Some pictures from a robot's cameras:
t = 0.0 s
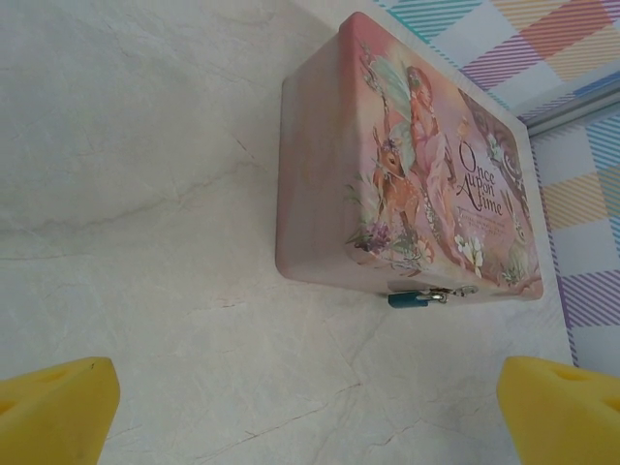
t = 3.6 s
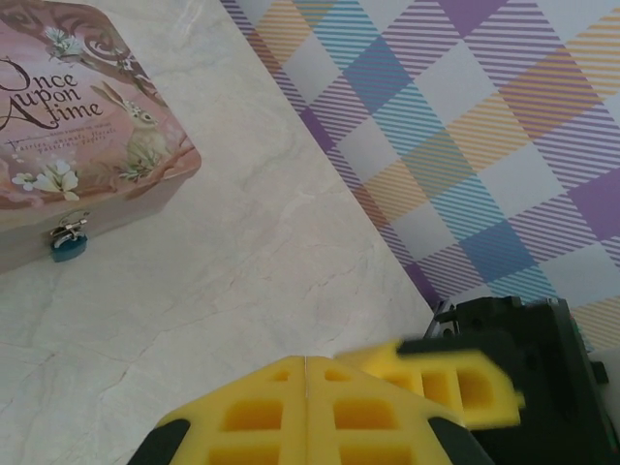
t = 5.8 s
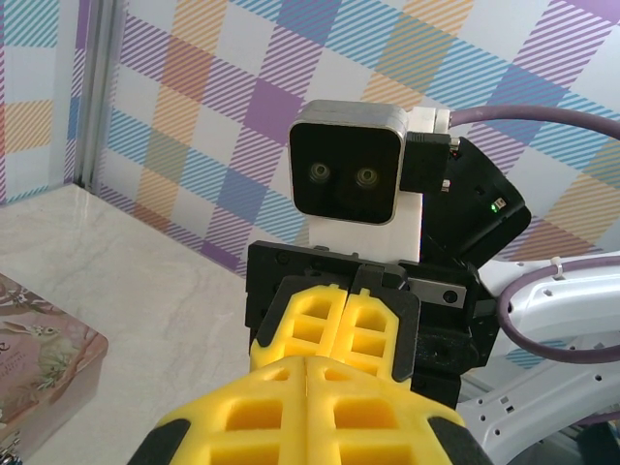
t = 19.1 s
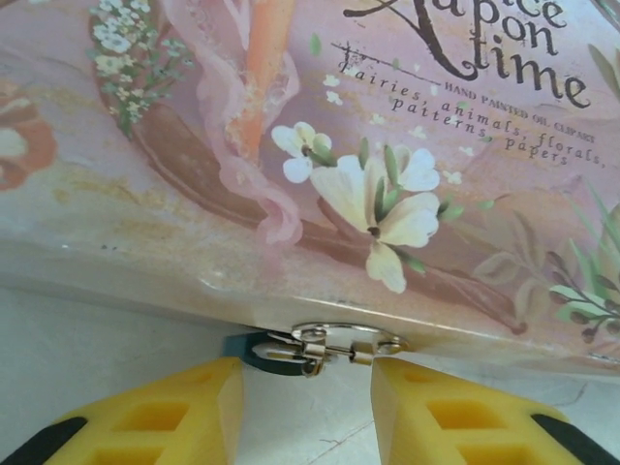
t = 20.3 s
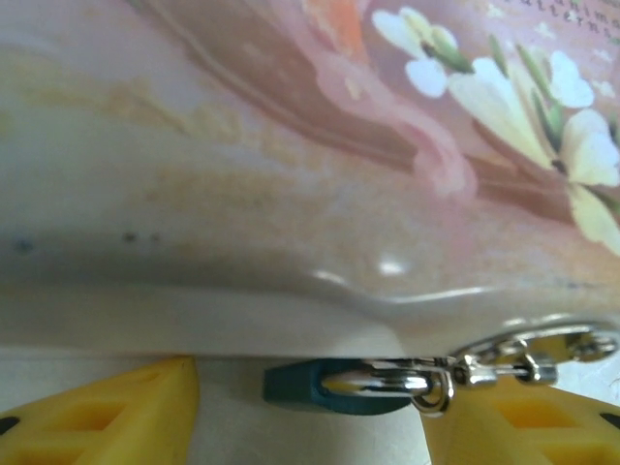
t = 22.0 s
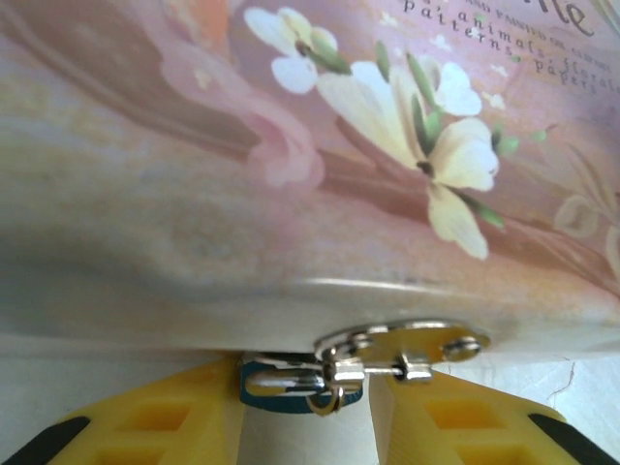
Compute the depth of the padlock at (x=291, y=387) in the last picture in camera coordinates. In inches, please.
2.8

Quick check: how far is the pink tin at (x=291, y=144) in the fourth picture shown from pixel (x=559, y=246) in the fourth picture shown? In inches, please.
2.5

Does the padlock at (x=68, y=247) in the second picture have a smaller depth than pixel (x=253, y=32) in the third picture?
yes

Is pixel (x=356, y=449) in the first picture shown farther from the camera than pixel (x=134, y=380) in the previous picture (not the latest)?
yes

